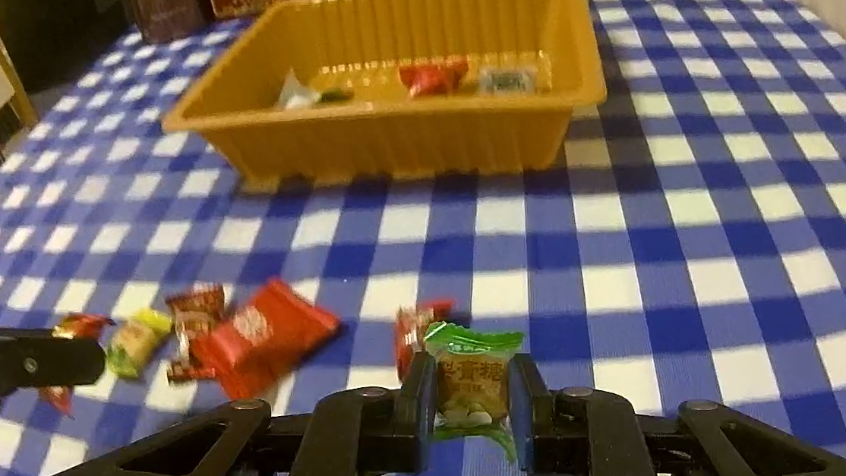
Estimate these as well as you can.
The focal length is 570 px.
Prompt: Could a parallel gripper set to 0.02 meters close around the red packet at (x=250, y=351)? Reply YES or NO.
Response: NO

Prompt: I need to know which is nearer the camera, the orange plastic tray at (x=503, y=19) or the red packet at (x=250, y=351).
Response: The red packet, by the look of it.

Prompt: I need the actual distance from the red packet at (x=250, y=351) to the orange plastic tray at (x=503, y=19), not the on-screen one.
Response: Roughly 33.1 centimeters.

